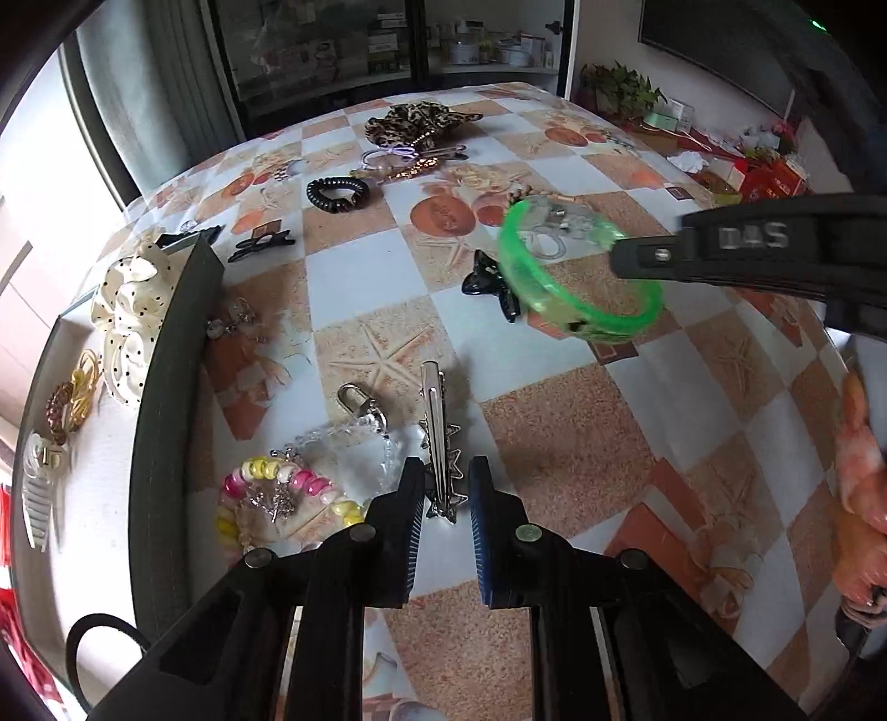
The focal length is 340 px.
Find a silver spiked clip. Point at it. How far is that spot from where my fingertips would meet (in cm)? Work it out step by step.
Where the fingertips would meet: pixel (446, 468), depth ≈ 13.1 cm
Silver spiked clip: pixel (442, 466), depth ≈ 12.3 cm
Ahead = object depth - fingertip depth = 12.3 - 13.1 = -0.8 cm
Right of the fingertips ≈ -0.2 cm
Down from the fingertips ≈ -0.3 cm
Distance = √(ahead² + right² + down²) = √((-0.8)² + (-0.2)² + (-0.3)²) = 0.9 cm
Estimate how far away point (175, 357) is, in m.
0.13
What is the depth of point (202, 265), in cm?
15.9
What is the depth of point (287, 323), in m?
0.17
